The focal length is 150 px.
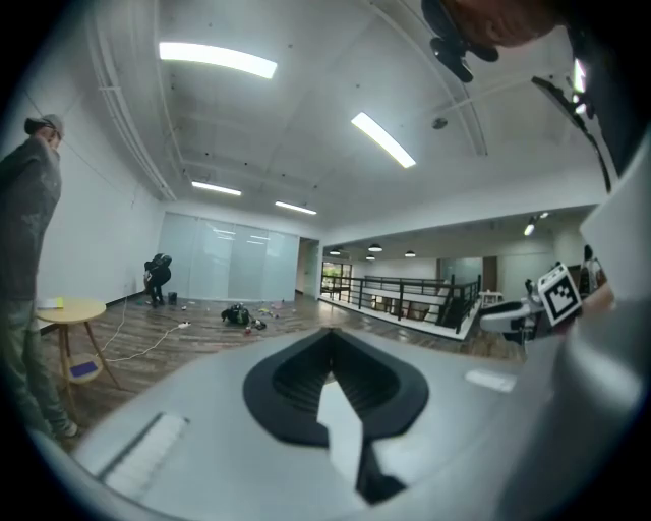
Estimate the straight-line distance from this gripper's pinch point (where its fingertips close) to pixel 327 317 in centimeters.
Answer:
341.8

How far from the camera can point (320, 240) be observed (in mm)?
5406

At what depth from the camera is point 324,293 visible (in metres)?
5.616

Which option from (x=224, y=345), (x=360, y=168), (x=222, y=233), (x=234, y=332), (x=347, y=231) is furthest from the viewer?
(x=347, y=231)

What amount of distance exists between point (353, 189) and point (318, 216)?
1700 mm

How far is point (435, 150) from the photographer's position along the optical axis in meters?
2.124

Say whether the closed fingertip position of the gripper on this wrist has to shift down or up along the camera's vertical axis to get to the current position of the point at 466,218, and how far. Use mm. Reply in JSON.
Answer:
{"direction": "up", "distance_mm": 742}

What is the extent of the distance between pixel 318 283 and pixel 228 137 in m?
4.686

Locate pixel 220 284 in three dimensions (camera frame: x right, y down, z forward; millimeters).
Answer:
(-2782, 655, 3565)

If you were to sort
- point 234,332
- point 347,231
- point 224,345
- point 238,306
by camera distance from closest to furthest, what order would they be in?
point 224,345 → point 234,332 → point 238,306 → point 347,231

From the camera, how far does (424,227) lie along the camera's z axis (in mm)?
2652

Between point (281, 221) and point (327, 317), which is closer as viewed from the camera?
point (327, 317)

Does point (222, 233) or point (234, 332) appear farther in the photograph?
point (222, 233)

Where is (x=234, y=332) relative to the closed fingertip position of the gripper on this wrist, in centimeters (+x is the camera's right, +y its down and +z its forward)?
(-141.7, 106.3, 193.0)

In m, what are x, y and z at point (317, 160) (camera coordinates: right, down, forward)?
(-0.191, -2.147, 3.014)

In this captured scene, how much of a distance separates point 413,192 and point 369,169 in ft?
3.594

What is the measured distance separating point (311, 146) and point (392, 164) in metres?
1.693

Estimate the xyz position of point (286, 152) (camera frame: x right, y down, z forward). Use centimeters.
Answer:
(-83.3, -221.8, 277.3)

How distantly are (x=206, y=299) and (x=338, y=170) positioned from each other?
4.574 metres

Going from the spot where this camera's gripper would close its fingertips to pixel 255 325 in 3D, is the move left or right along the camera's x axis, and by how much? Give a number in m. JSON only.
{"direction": "left", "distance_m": 1.202}

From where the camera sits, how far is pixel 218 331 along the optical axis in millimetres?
1946

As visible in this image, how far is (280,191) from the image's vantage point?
4.178m

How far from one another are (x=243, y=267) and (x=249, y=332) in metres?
2.289

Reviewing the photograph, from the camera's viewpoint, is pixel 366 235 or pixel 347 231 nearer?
pixel 366 235

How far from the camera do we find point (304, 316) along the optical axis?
3232 millimetres

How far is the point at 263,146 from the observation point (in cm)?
255.3

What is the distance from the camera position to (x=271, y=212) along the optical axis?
14.486 ft
